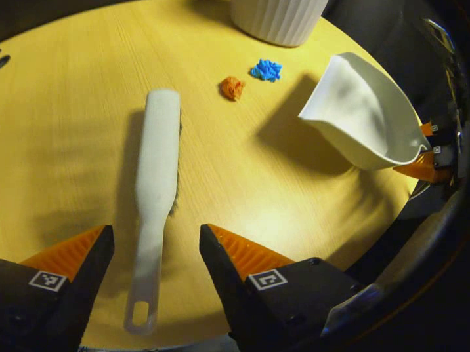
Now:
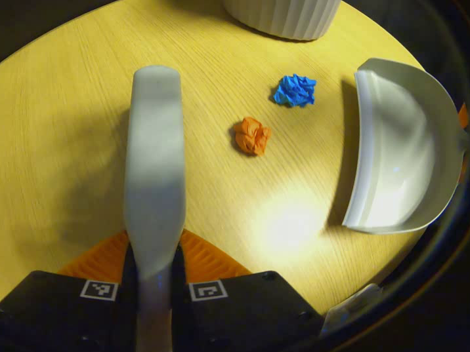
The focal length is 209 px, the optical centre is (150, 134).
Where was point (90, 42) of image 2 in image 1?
[126, 22]
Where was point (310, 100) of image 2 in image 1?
[277, 77]
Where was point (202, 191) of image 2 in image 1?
[196, 117]
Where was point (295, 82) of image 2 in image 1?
[267, 63]
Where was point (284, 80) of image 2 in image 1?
[260, 62]
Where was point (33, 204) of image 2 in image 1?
[60, 119]
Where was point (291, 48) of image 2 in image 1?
[272, 50]
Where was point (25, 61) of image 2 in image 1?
[68, 27]
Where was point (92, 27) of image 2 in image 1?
[128, 13]
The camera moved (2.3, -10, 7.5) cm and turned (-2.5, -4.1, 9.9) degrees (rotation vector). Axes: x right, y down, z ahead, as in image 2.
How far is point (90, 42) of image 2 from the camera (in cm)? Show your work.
Match in image 1: (126, 22)
Lens distortion: too large to triangulate
Depth ≈ 27.5 cm
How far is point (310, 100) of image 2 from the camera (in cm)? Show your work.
Match in image 1: (277, 77)
Lens distortion: too large to triangulate
Depth ≈ 17.1 cm
